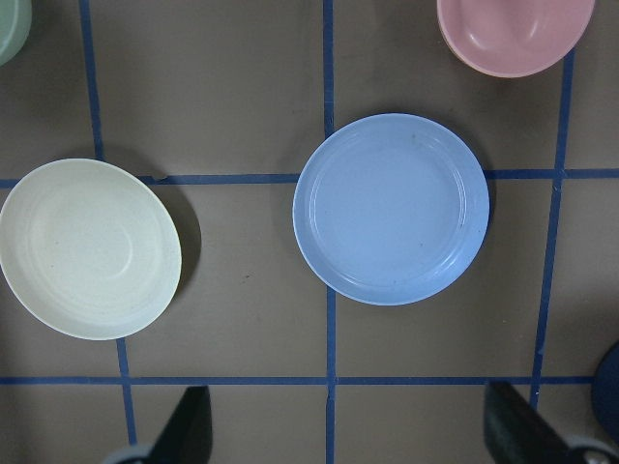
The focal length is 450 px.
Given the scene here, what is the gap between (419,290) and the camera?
489mm

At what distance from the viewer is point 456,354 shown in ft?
1.702

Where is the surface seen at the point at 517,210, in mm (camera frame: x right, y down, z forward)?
(218, -20, 481)

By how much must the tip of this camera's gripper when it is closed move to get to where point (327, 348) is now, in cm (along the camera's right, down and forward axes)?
(0.3, 8.0, 36.2)

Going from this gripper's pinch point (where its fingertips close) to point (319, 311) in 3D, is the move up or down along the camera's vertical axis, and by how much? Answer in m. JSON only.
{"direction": "down", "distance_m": 0.035}

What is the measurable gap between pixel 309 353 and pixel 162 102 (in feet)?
1.053

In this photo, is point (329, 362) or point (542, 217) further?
point (329, 362)

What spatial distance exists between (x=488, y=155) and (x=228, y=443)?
0.457m

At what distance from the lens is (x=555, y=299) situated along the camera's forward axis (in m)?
0.501

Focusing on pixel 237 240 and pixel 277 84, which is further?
pixel 237 240

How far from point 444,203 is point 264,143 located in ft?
0.660

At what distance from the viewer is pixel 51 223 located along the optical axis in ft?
1.597

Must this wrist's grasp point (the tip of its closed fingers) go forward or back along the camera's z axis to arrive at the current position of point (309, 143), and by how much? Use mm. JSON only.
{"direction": "forward", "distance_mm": 311}

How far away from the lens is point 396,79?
455 mm

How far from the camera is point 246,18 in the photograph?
44.4 cm

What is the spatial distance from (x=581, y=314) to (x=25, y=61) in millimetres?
658

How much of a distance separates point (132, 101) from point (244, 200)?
153 millimetres

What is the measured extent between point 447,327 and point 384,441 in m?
0.166

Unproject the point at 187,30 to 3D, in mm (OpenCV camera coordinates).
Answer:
(-128, -199, 447)

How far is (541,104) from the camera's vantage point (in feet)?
1.496

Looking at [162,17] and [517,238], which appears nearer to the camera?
[162,17]

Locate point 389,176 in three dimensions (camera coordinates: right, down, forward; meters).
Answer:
(0.078, -0.056, 0.473)

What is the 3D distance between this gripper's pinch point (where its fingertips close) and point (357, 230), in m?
0.334

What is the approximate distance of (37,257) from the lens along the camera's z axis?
1.621ft

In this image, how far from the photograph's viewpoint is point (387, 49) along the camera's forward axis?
448 mm
